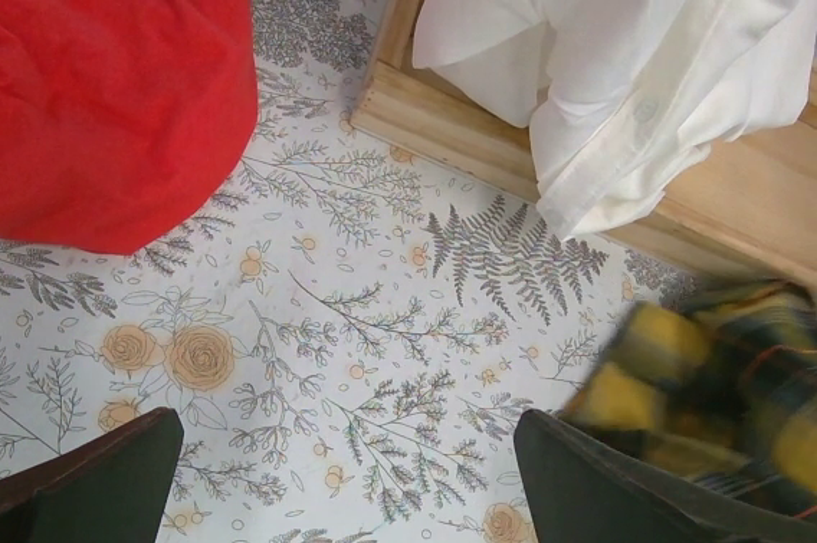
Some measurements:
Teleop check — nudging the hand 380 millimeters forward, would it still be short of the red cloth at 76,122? No
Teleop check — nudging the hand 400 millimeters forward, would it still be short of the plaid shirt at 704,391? No
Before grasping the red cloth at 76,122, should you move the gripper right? No
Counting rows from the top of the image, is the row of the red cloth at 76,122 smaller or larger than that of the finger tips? Smaller
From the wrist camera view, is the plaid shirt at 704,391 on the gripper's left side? No
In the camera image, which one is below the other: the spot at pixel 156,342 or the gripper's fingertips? The gripper's fingertips
